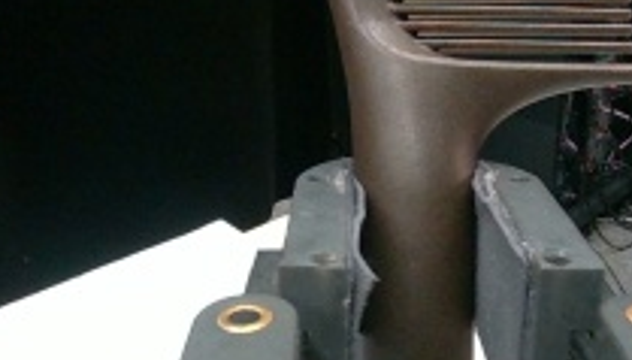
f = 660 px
Query: Give me the depth of the spot at pixel column 594, row 240.
[A] 65.8 in
[B] 132.1 in
Result: A
Query: Give me the depth of the spot at pixel column 427, row 89.
[A] 5.1 in
[B] 10.2 in
[C] 7.2 in
[D] 3.6 in
Result: D
Query: Give me the depth of the spot at pixel column 527, row 246.
[A] 4.3 in
[B] 2.0 in
[C] 1.4 in
[D] 2.9 in
Result: D
Query: Give me the depth of the spot at pixel column 143, row 37.
[A] 12.6 in
[B] 6.8 in
[C] 43.6 in
[D] 23.4 in
Result: C
Query: Give me the depth of the spot at pixel column 557, row 110.
[A] 59.9 in
[B] 254.5 in
[C] 123.4 in
Result: A
